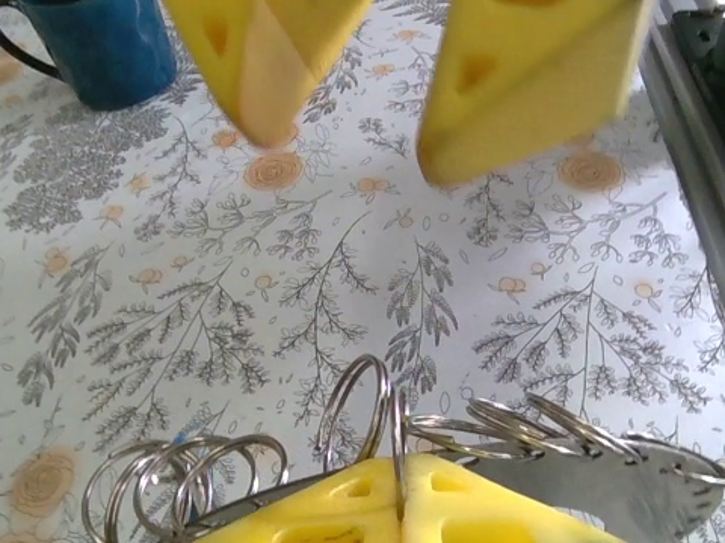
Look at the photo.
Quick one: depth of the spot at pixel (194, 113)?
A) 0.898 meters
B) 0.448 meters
B
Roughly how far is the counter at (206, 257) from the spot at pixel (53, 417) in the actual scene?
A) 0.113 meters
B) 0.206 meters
A
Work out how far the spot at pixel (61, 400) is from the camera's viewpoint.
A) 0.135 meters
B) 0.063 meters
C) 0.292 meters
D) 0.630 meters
C
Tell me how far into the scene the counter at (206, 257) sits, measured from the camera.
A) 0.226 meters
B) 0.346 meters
B
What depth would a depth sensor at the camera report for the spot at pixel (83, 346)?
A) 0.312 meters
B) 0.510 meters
A
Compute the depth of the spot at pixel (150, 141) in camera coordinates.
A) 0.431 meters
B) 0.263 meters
A
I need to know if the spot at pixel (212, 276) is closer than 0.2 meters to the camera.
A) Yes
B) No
B
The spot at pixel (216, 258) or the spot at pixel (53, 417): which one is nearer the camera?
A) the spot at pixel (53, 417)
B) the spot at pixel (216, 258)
A
